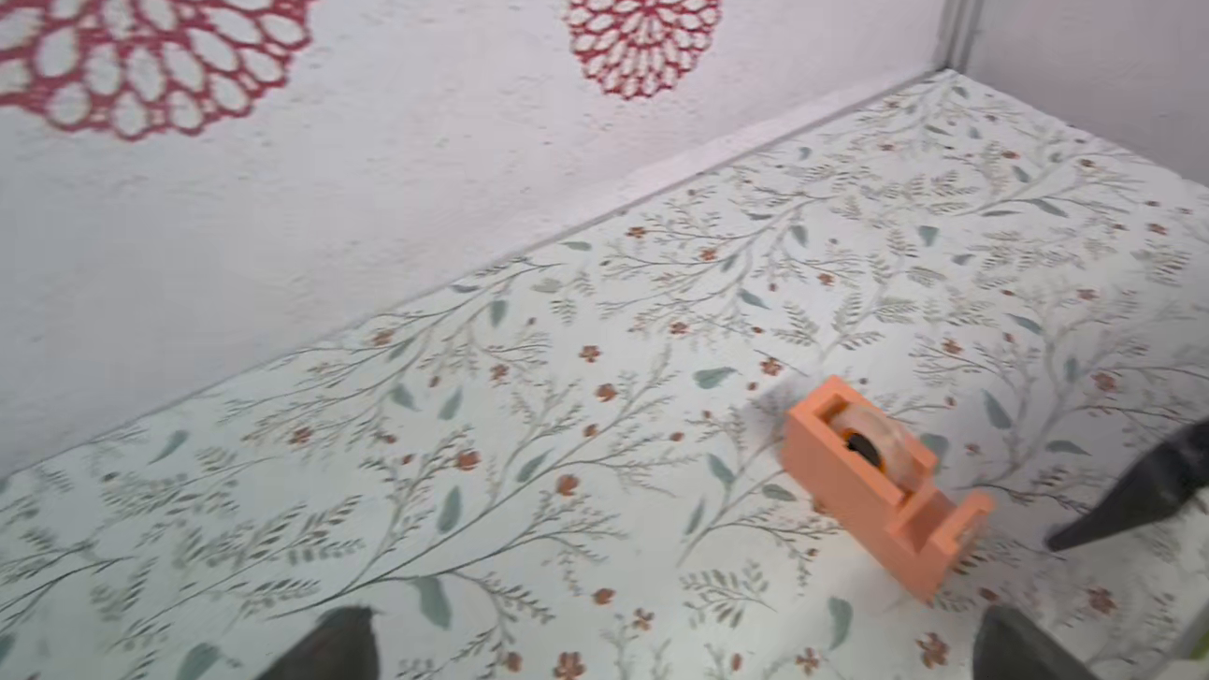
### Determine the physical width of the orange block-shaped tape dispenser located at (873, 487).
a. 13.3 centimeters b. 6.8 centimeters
b. 6.8 centimeters

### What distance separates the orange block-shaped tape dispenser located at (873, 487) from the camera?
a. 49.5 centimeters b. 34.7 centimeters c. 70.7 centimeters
b. 34.7 centimeters

